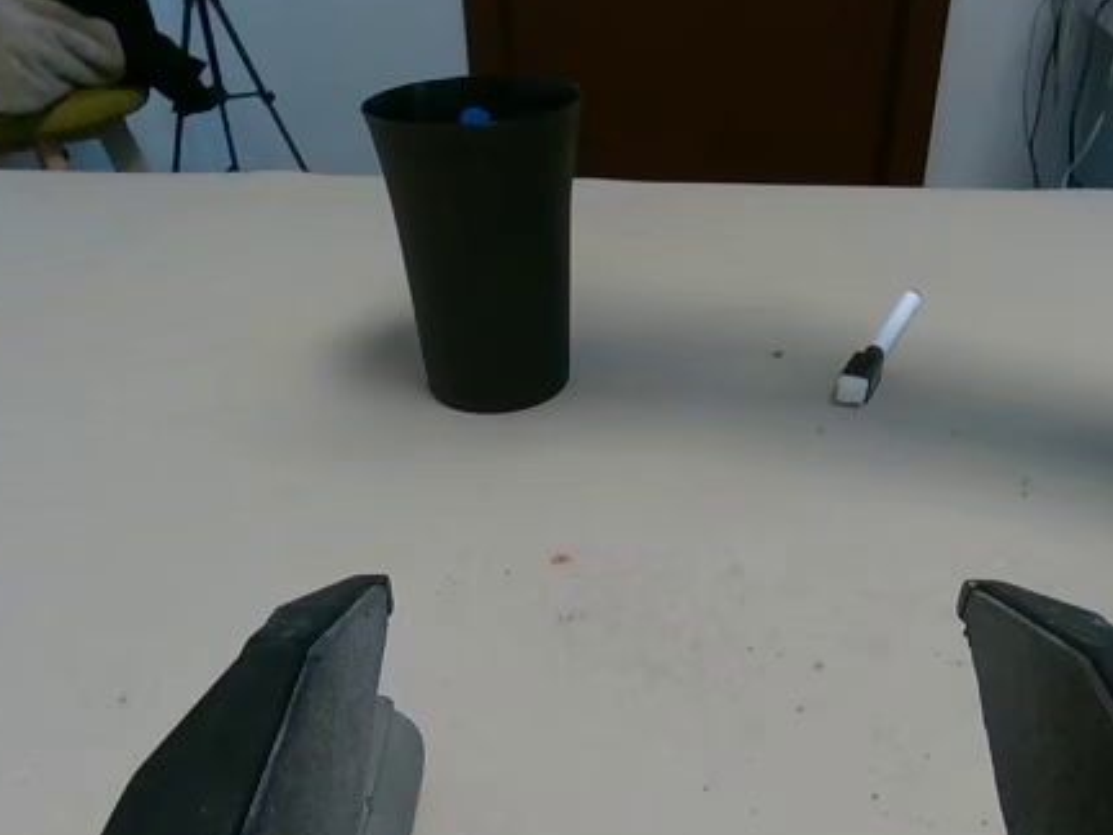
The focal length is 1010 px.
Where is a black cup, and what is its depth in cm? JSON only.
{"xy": [475, 246], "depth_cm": 35.3}
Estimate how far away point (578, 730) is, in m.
0.26
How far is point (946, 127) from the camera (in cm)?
191.5
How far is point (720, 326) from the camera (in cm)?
45.5
